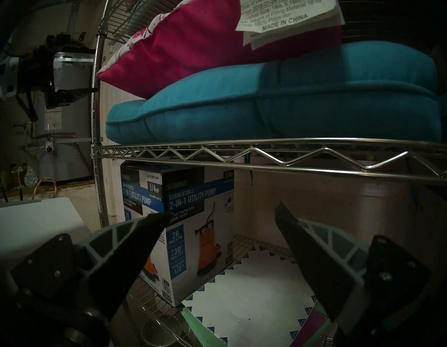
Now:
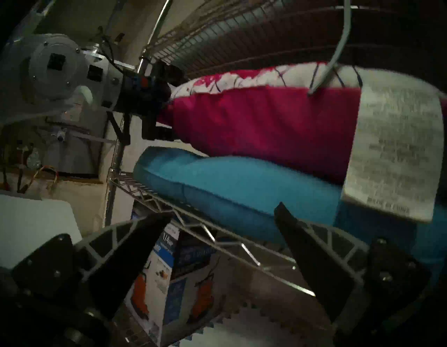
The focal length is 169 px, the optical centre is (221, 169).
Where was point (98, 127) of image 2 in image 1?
[80, 127]
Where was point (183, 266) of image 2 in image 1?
[176, 211]
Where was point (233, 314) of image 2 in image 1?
[243, 259]
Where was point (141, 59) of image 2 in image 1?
[98, 36]
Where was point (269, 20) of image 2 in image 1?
out of view
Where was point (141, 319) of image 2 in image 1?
[153, 282]
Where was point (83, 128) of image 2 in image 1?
[67, 133]
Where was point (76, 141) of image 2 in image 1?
[64, 148]
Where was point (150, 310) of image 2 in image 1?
[157, 268]
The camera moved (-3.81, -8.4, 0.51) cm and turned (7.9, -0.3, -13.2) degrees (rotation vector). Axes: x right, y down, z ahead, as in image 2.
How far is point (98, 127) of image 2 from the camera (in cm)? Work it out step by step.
Match in image 1: (80, 127)
Lens distortion: too large to triangulate
Depth ~ 173.1 cm
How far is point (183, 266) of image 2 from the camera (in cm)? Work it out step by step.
Match in image 1: (176, 211)
Lens distortion: too large to triangulate
Depth ~ 32.5 cm
